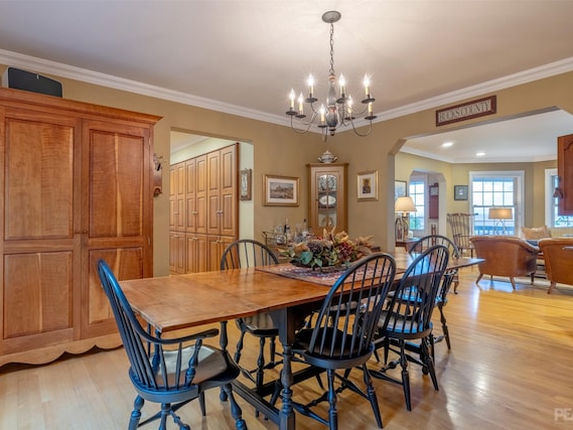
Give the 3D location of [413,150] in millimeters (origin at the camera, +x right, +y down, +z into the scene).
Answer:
(2589, -1318, 6831)

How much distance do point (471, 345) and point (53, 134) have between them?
12.8 ft

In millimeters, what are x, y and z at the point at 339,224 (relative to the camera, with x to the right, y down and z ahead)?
(766, 132, 4791)

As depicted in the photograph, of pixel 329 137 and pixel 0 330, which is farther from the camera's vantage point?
pixel 329 137

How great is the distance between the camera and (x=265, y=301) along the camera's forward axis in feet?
4.98

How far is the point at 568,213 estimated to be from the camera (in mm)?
3309

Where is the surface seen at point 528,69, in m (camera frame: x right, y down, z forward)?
(2.26, -1.36, 3.16)

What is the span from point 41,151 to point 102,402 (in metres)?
1.84

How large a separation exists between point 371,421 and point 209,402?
0.98m

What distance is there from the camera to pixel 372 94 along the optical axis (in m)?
3.75

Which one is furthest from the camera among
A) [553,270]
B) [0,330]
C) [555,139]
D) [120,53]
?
[555,139]

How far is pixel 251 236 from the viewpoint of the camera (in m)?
4.41

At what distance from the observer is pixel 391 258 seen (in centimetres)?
163

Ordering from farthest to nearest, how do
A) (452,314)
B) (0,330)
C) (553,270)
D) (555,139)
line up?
(555,139), (553,270), (452,314), (0,330)

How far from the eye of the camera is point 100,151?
2691mm

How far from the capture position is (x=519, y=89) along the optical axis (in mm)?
3305

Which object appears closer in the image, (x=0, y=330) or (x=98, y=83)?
(x=0, y=330)

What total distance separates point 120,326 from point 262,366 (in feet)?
3.28

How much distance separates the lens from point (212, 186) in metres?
5.27

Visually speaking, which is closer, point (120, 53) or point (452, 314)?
point (120, 53)

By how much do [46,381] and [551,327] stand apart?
453 centimetres

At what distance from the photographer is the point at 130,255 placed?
2.84m

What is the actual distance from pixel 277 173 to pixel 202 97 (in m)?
1.41
